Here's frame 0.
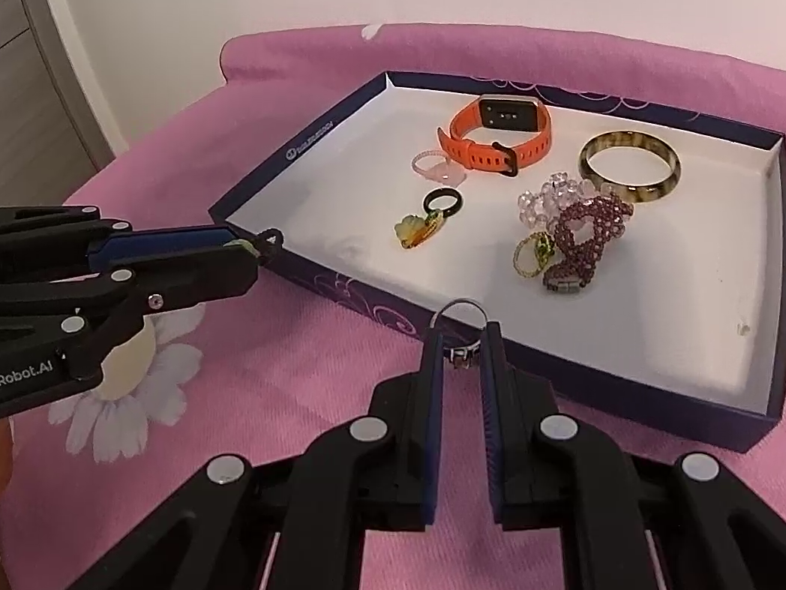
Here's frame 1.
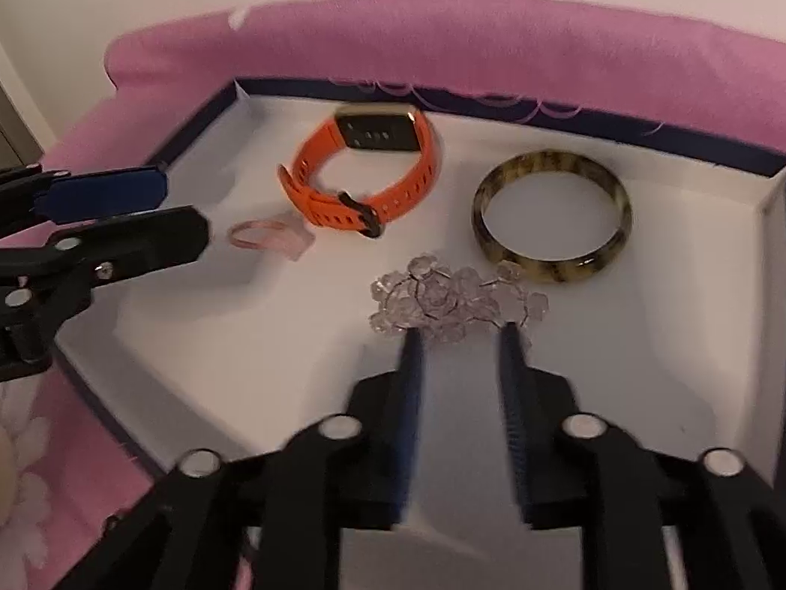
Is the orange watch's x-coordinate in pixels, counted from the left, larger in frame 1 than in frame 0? No
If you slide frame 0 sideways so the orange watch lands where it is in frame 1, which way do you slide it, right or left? Left
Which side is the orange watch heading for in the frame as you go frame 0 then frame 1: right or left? Left
